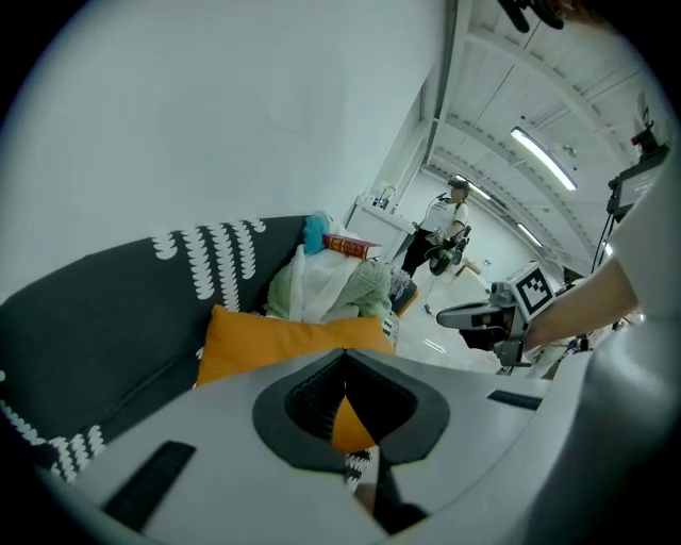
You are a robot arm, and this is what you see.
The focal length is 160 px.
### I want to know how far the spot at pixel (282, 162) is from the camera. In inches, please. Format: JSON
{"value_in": 16.7}

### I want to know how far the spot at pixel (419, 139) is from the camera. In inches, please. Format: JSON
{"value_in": 87.1}

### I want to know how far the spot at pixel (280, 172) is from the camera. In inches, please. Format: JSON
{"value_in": 17.5}

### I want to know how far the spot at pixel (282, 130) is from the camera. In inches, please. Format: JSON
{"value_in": 13.7}

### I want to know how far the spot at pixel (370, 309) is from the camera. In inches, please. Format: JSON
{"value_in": 24.4}

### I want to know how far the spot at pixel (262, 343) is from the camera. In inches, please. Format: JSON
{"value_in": 12.2}

